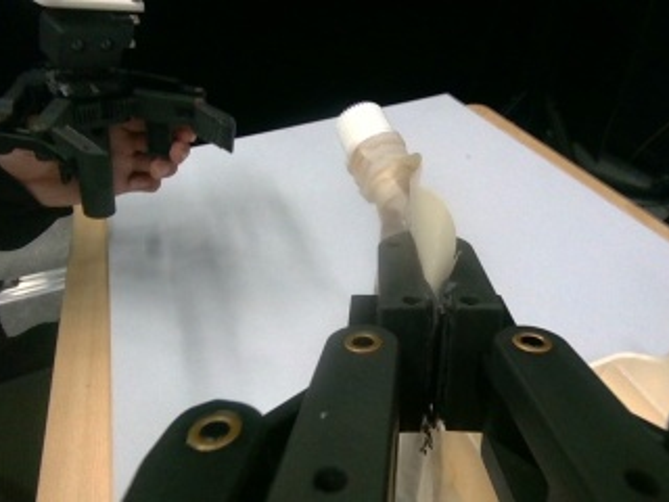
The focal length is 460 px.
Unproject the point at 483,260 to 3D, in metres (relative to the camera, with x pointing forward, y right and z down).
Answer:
(0.414, 0.140, 0.009)

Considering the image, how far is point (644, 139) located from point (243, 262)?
1.472 metres

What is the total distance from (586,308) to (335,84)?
3.268 feet

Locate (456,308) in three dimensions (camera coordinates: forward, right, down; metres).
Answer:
(0.077, 0.021, 0.010)

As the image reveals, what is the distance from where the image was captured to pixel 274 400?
12.81 inches

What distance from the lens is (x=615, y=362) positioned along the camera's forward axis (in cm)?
26.3

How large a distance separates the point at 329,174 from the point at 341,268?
0.166 metres

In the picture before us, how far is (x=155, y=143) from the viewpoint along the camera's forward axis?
36.2cm

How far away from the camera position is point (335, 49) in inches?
45.58

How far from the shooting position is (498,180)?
512 millimetres

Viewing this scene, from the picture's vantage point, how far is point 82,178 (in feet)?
0.860

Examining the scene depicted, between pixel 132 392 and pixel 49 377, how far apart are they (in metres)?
0.144

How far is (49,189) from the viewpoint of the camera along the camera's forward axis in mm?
376

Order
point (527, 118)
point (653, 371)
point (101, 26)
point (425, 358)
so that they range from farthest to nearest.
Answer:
point (527, 118) > point (101, 26) > point (653, 371) > point (425, 358)

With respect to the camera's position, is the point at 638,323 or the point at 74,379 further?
the point at 74,379

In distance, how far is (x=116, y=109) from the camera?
0.331 metres

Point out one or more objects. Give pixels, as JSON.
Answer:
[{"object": "pouch", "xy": [425, 222]}]

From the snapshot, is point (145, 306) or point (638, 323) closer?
point (638, 323)
